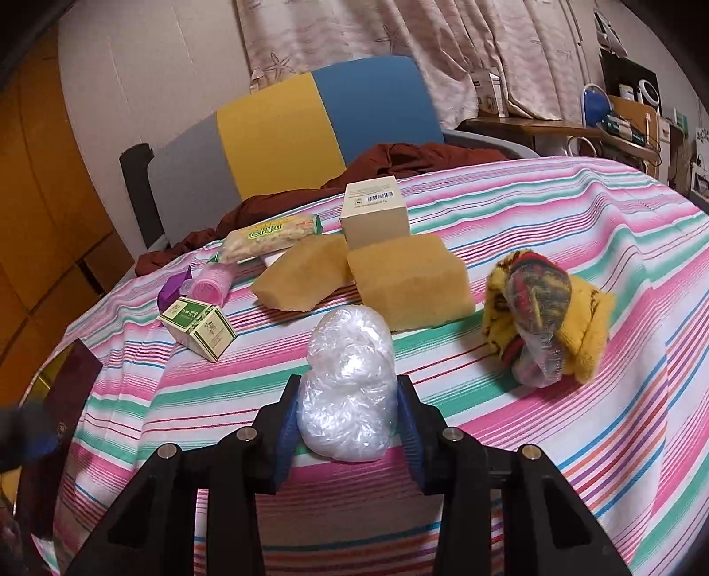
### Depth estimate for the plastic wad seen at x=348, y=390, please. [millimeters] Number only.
106

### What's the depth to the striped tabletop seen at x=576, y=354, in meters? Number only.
0.080

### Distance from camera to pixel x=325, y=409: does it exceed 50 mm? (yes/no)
Yes

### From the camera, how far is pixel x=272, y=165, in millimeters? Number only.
801

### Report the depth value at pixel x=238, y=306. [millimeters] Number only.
231

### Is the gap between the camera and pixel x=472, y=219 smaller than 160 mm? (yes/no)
No

